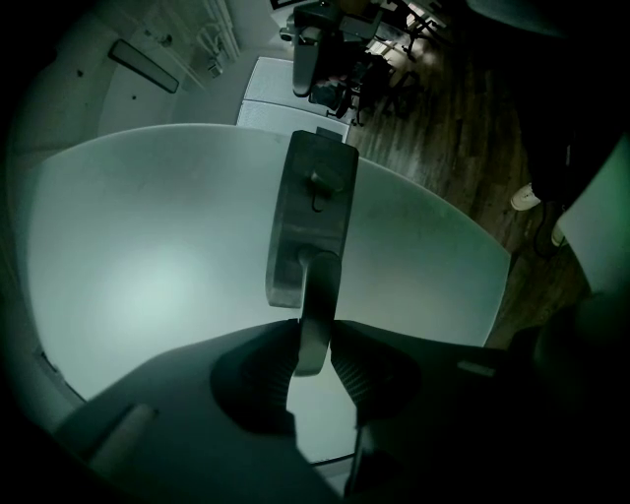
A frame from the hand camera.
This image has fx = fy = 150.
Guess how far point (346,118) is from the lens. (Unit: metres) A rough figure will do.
2.3 m, roughly.
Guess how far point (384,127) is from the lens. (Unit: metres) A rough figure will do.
1.5 m, roughly.
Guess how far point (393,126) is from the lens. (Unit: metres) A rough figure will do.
1.4 m, roughly.
